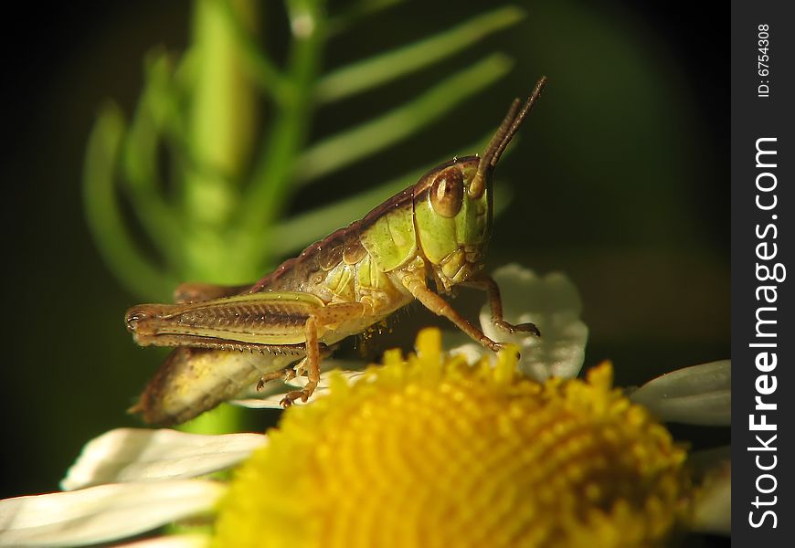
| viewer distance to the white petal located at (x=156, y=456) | 34 mm |
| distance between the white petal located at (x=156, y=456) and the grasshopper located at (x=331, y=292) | 7 mm |
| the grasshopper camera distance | 38 mm |
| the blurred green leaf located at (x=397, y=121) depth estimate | 44 mm |
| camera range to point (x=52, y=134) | 51 mm |
